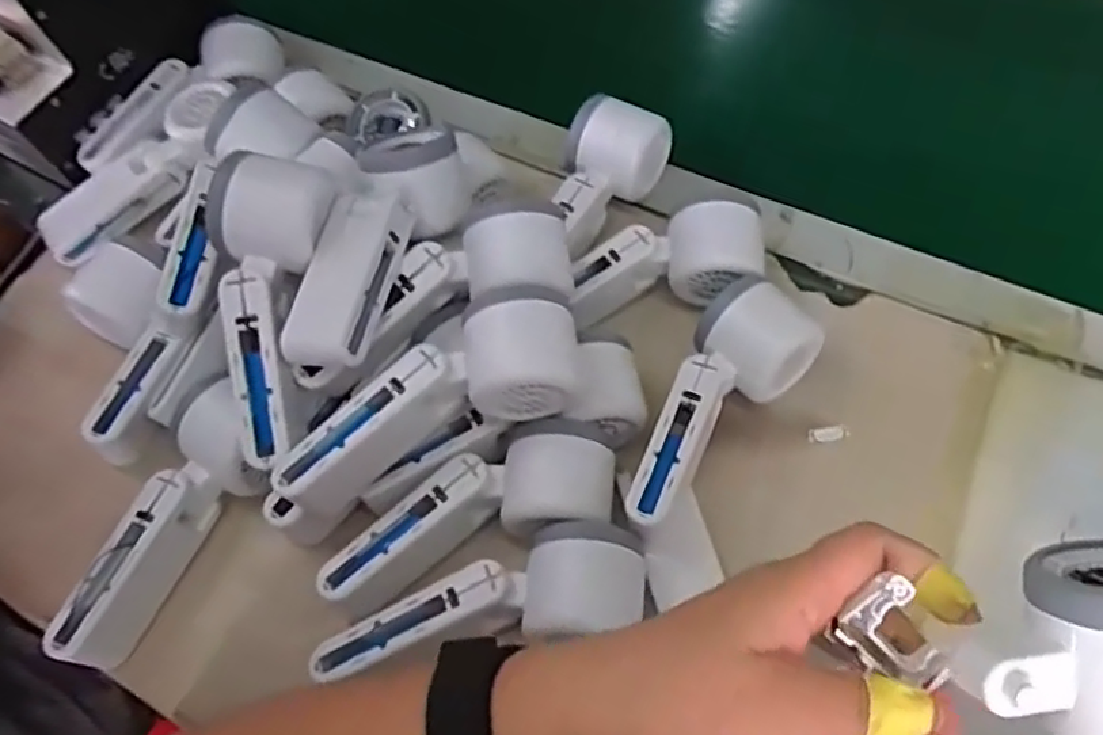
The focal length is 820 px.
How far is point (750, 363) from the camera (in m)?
0.438
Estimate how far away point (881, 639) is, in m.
0.259
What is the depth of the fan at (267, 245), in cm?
43.0
